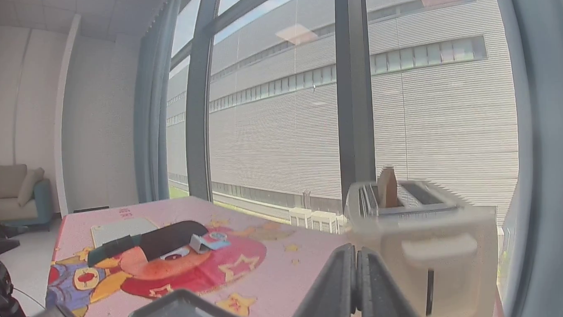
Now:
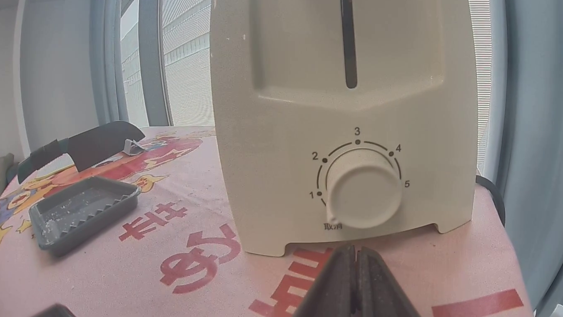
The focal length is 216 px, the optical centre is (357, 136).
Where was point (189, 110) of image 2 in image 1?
[230, 177]
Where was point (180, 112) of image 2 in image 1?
[221, 177]
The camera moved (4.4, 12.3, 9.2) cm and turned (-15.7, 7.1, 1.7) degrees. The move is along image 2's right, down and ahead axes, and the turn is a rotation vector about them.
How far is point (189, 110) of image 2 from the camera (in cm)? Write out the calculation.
In image 1: (230, 177)
Lens distortion: too large to triangulate
Depth: about 120.8 cm
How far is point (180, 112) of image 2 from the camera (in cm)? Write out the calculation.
In image 1: (221, 177)
Lens distortion: too large to triangulate
Depth: about 126.9 cm
